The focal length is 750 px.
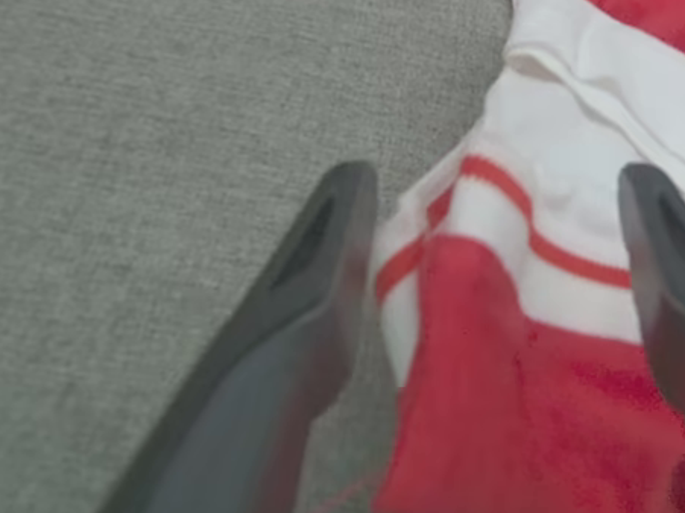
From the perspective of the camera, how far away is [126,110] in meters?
0.17

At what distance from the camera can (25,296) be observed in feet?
0.49

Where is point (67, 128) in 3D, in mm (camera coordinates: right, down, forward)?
(-56, -28, 169)

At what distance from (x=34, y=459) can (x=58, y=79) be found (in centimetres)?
8.2

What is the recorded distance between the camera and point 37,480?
136 mm

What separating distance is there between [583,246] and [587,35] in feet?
0.18

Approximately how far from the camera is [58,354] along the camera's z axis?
0.477 feet

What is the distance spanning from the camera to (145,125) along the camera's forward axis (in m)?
0.17

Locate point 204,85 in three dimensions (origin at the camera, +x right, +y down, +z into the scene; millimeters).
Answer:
(-31, -39, 175)

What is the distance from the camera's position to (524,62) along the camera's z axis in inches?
5.81

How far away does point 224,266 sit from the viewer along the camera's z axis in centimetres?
15.2

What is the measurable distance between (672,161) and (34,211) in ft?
0.42

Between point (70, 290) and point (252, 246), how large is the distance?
3.2 cm

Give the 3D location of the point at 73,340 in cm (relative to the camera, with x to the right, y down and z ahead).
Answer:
(-4.5, 1.4, 14.6)

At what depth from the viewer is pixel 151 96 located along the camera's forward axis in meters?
0.17

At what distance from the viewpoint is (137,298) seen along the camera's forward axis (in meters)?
0.15

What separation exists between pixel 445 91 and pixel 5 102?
0.10 m
